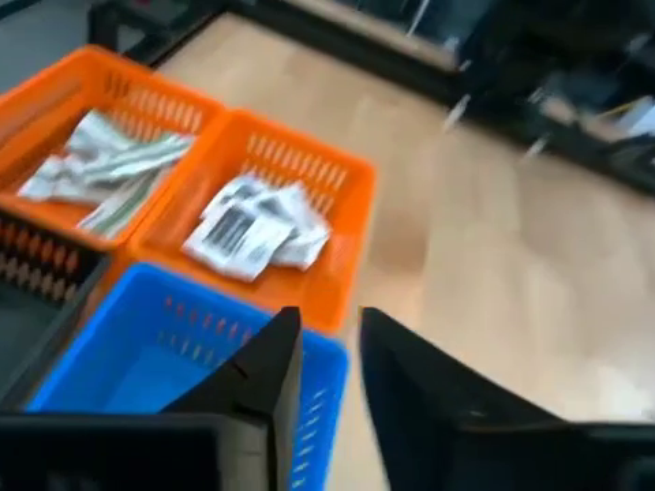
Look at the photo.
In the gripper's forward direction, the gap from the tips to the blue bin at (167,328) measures 4.2 inches.
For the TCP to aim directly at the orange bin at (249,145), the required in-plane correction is 1.5 inches left and 0.7 inches up.
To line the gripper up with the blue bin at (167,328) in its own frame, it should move 2.8 inches left and 2.4 inches down.
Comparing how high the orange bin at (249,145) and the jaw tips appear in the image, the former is higher.
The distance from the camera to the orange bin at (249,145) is 12.8 inches.
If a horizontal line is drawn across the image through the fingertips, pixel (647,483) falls below it.
